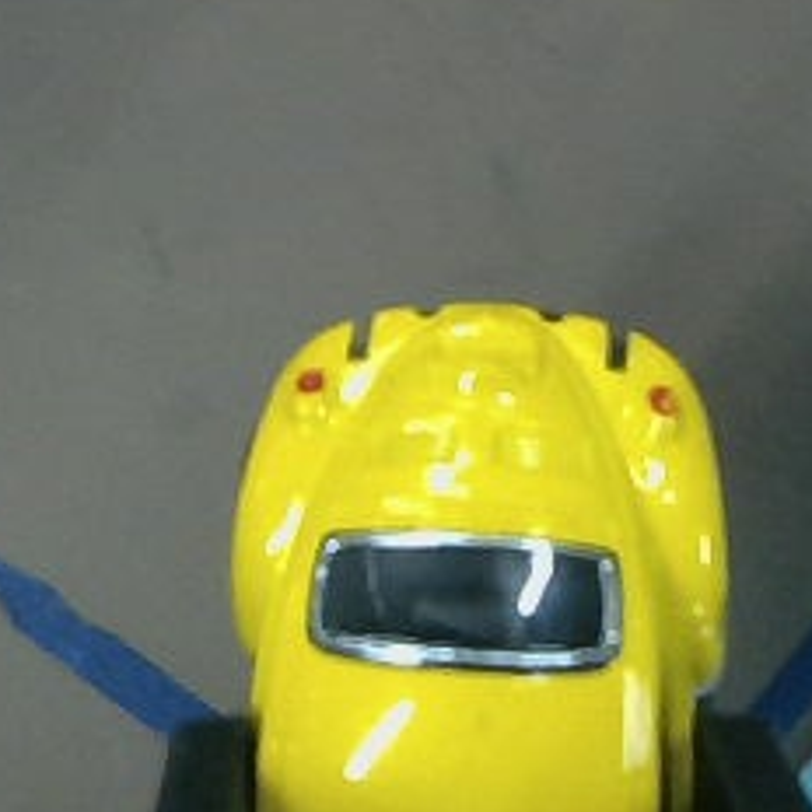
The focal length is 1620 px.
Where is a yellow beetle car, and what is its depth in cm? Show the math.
Position in the image: (477, 526)
Edge pixels: (253, 686), (701, 686)
Apparent span = 701 - 253 = 448 px
True span ≈ 4.3 cm
Distance from the camera = focal length × true span / apparent span = 1620 × 4.3 / 448 = 15.5 cm
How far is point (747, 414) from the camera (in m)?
0.306
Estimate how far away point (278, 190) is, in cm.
29.3
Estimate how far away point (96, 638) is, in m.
0.295
